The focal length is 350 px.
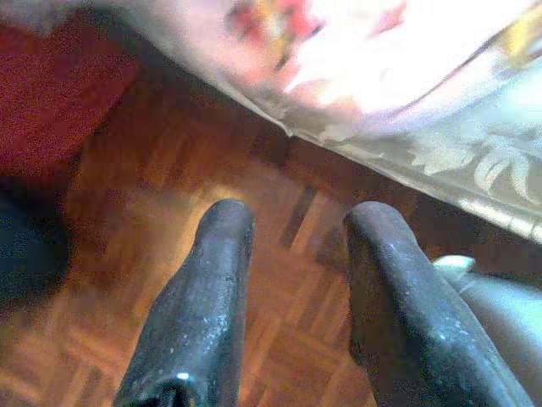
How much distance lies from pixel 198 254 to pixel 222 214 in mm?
19

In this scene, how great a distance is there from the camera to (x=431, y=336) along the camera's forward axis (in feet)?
0.18

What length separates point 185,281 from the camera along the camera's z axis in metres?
0.06

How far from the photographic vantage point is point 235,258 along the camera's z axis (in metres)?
0.07

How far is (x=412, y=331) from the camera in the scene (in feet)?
0.19

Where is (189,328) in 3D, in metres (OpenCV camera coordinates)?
(-0.014, 0.020, 0.055)

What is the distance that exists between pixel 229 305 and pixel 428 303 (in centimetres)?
3.5

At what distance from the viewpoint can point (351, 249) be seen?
0.09 metres

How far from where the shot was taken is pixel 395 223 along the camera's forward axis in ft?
0.27

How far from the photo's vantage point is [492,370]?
0.05 m

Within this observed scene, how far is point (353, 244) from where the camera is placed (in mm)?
94

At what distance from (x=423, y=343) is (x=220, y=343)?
33 mm

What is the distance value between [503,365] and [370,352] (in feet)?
0.09

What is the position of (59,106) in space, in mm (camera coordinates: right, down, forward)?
(-311, -139, 491)

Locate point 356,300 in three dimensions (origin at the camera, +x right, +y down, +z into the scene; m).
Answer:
(0.021, 0.025, 0.088)

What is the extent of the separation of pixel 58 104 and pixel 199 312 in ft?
1.79

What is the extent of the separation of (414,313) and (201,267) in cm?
3.9

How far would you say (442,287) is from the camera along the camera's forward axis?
2.48 inches
